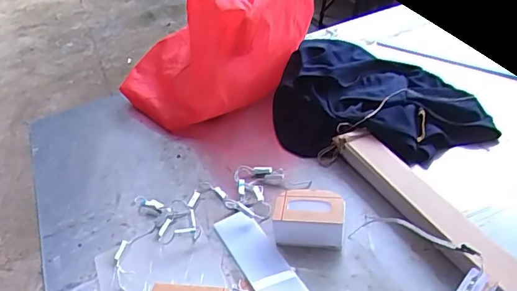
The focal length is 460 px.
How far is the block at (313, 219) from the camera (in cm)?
56.3
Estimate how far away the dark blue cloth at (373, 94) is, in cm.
73.1
